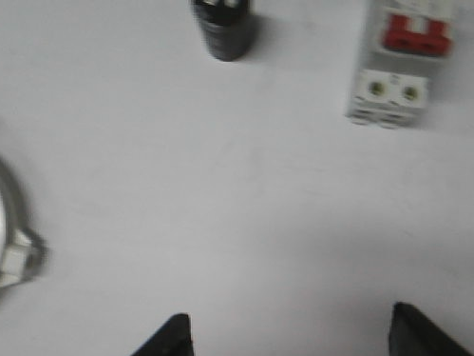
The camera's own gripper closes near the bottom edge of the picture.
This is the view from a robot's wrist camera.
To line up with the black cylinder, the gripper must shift left.
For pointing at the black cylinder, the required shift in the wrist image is up.
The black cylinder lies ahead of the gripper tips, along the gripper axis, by 15.9cm.
